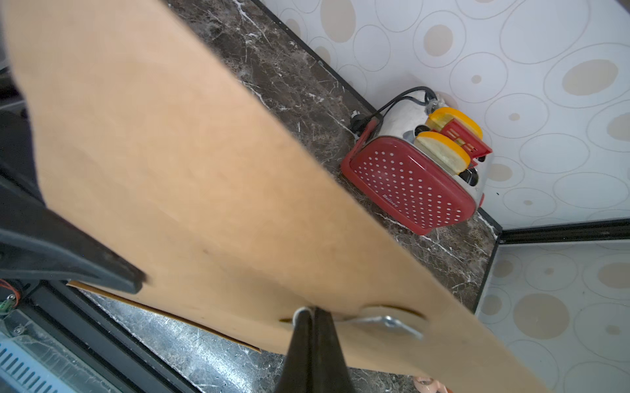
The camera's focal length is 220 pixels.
which of the red toaster at pixel (409, 191) and the point at (221, 16) does the camera see from farther away
Answer:
The point at (221, 16).
Straight-line distance, the point at (375, 141) to the red toaster at pixel (409, 191)? A rough figure will do.
Answer:
12 centimetres.
Which has the larger depth value, the point at (195, 136) or the point at (57, 363)?
Answer:
The point at (57, 363).
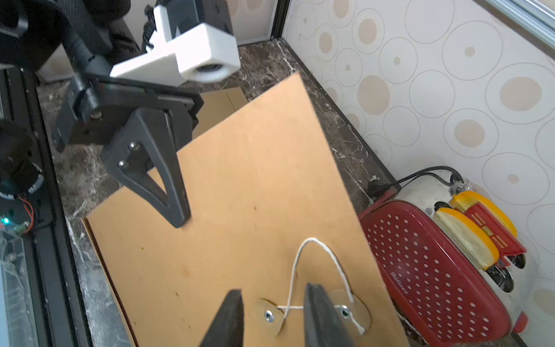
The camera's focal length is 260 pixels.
which of the point at (56, 98) and the red toaster at pixel (434, 274) does the camera see from farther away
Answer:
The point at (56, 98).
Straight-line distance, the red toaster at pixel (434, 274) to the point at (427, 177)? A rough figure will do.
Answer:
17 centimetres.
Which has the larger depth value, the point at (317, 271) or the point at (213, 331)?
Answer:
The point at (317, 271).
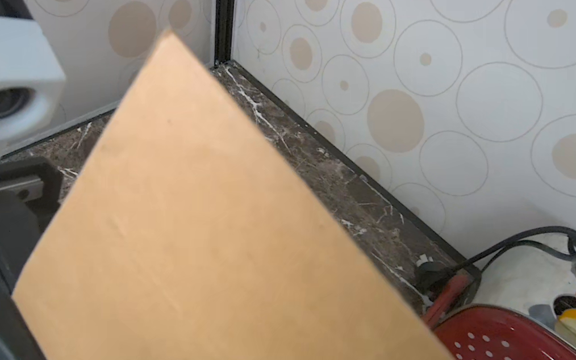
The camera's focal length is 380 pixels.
which of the point at (516, 76) and the point at (425, 222) does the camera see from farther away
Answer:
The point at (425, 222).
Straight-line distance, the point at (516, 76) to the point at (425, 222)? A rough figure will do.
Answer:
27 centimetres.
Which has the larger depth value, the point at (243, 292) or the point at (487, 121)?
Answer:
The point at (487, 121).
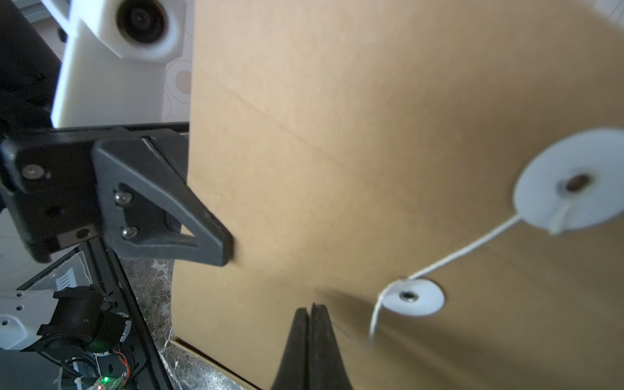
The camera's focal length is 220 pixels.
which of the point at (112, 277) and the point at (150, 227) does the camera see from farther away
Answer:
The point at (112, 277).
Straight-line distance, the point at (112, 277) to the point at (150, 227)? A rough figure will do.
Answer:
57 centimetres.
Which has the larger depth value, the point at (422, 259) or the point at (338, 322)?
Answer:
The point at (338, 322).
